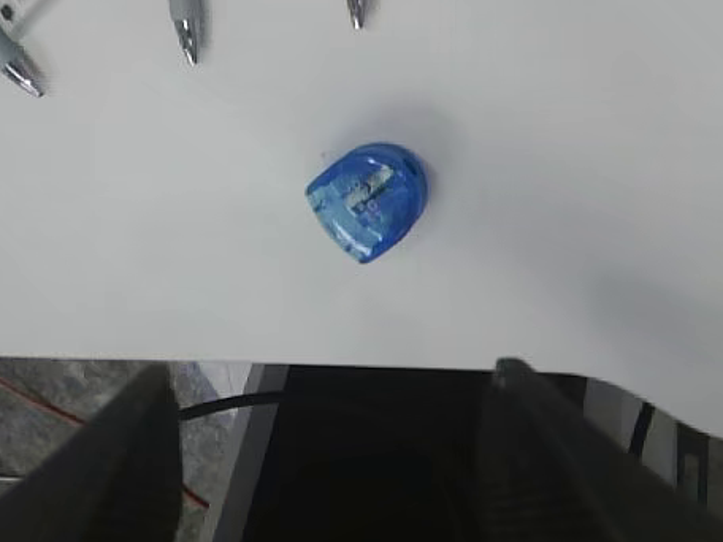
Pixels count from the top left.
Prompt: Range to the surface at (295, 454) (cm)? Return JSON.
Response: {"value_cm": 61.0}

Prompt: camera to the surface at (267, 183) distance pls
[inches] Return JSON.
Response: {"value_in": 11.7}

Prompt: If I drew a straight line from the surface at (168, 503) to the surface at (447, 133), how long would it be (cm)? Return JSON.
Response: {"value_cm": 19.0}

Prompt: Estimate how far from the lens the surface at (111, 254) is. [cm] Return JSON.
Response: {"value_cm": 32.9}

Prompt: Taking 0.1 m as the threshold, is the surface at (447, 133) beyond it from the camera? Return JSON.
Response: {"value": true}

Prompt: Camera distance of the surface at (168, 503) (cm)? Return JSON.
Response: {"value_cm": 11.1}

